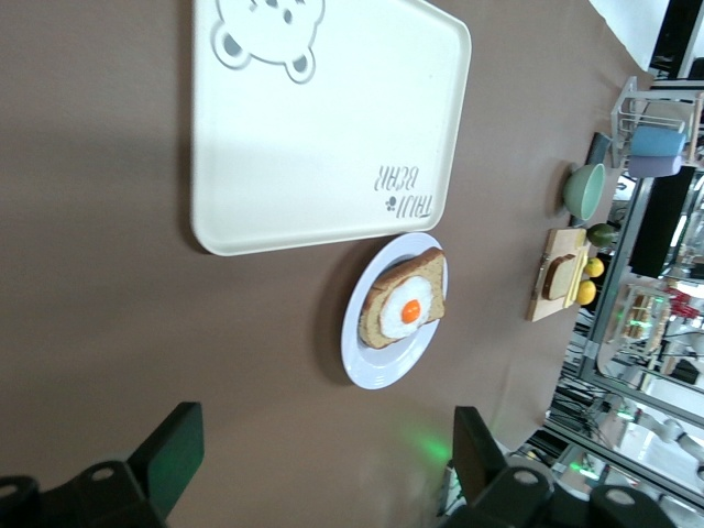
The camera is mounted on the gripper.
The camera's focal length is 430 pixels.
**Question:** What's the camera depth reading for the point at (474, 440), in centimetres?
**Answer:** Approx. 12.6 cm

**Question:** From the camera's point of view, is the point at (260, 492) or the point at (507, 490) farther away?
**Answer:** The point at (260, 492)

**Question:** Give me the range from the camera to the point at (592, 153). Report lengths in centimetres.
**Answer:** Approx. 105.2 cm

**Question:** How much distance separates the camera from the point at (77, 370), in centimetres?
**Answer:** Approx. 32.4 cm

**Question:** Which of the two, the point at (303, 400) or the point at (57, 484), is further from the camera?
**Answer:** The point at (303, 400)

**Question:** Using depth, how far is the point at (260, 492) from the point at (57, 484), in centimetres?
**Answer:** Approx. 23.9 cm

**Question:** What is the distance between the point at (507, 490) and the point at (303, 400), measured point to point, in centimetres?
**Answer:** Approx. 45.1 cm

